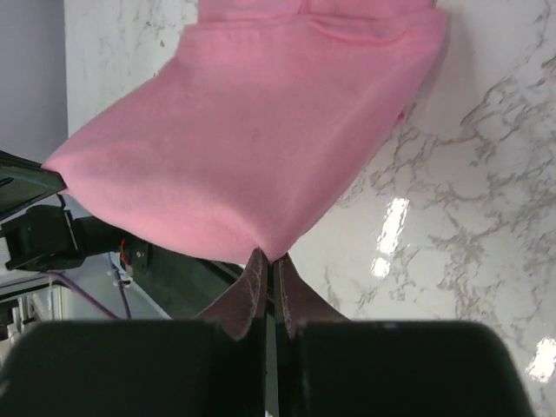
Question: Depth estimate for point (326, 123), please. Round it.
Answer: Point (326, 123) sits about 0.22 m away.

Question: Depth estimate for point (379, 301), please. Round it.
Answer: Point (379, 301) sits about 0.27 m away.

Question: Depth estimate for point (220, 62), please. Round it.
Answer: Point (220, 62) sits about 0.30 m away.

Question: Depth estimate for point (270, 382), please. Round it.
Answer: Point (270, 382) sits about 0.10 m away.

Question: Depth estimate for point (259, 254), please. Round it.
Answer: Point (259, 254) sits about 0.13 m away.

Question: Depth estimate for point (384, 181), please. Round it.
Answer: Point (384, 181) sits about 0.25 m away.

